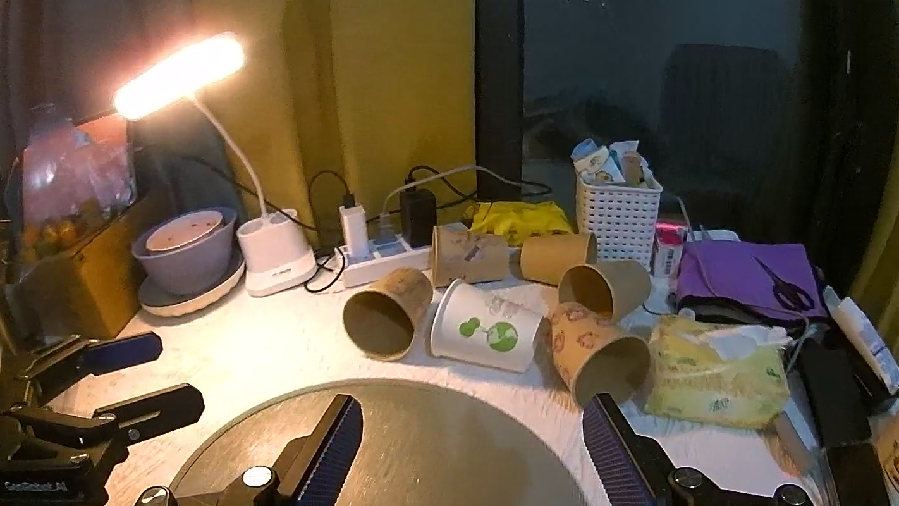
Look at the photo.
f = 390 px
### In a mirror-image copy of the picture, is the white cup at (x=479, y=328) farther right than the lamp?
no

### To widen the gap between the cartoon-printed cup at (x=612, y=374) and the lamp by nudging only the lamp, which side of the lamp do you touch, right or left, in the camera's view?
right

### Bucketing x into two bins where bin 0 is the left half, which does the cartoon-printed cup at (x=612, y=374) fall in, column 1 or column 0?
column 1

